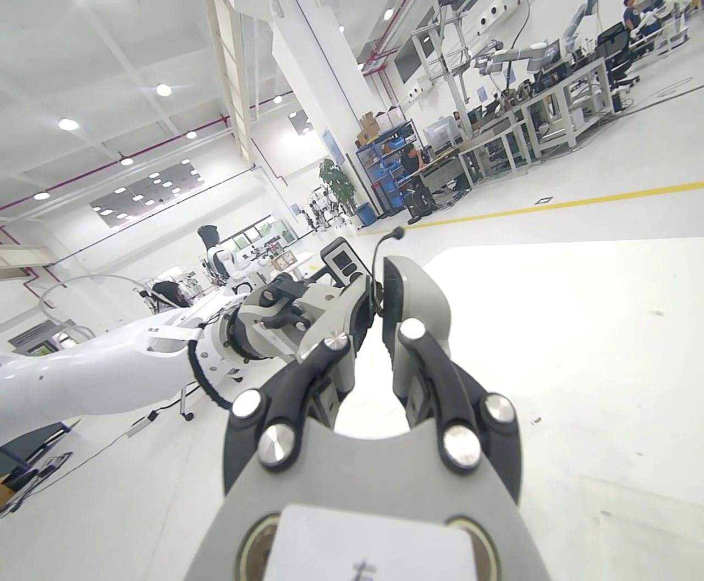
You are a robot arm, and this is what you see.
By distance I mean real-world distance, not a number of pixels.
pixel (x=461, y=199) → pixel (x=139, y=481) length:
4.55 metres
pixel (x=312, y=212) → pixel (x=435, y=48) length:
4.13 metres
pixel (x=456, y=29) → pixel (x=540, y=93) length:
1.87 metres
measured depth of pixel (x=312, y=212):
6.40 metres
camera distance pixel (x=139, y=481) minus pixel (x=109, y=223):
-3.48 metres
